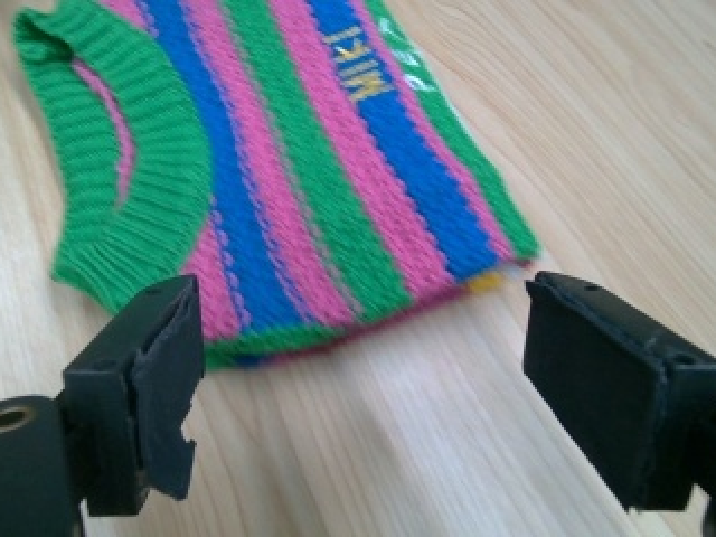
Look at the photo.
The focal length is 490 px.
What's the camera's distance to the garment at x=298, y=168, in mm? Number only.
151

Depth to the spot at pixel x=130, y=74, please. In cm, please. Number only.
15.8

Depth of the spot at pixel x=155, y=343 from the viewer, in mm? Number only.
71

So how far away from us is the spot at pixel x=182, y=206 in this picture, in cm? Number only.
13.9

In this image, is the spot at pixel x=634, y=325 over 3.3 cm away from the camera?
yes

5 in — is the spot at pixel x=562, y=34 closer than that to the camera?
no

